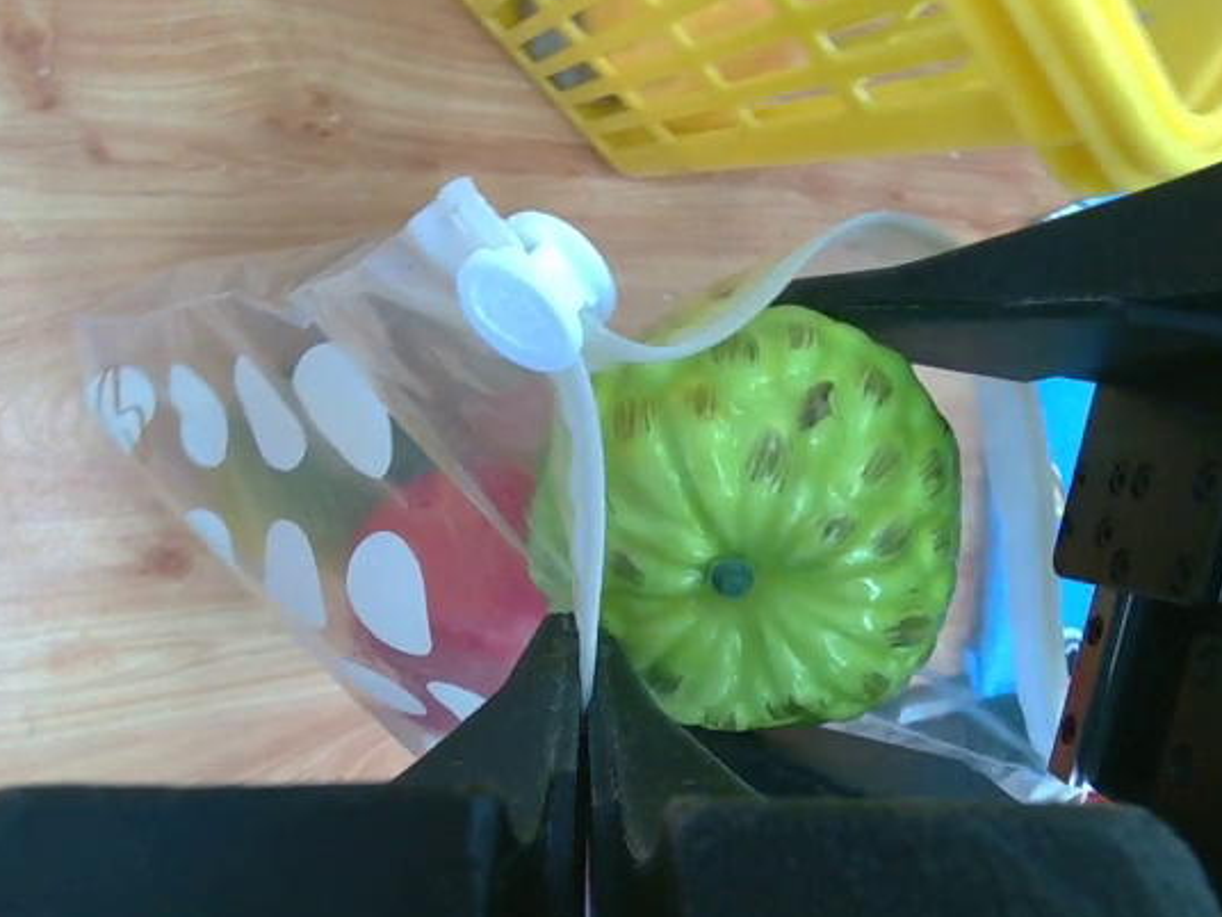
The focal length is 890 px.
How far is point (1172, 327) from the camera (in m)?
0.12
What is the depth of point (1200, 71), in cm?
17.7
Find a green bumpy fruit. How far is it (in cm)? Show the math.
Location: (787, 489)
Endpoints: (774, 309), (787, 724)
Apparent size = √((787 − 774)² + (724 − 309)²) = 415 px
Actual size ≈ 6.6 cm
Depth = focal length × actual size ÷ apparent size = 890 × 6.6 ÷ 415 = 14.2 cm
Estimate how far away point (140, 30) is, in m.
0.29
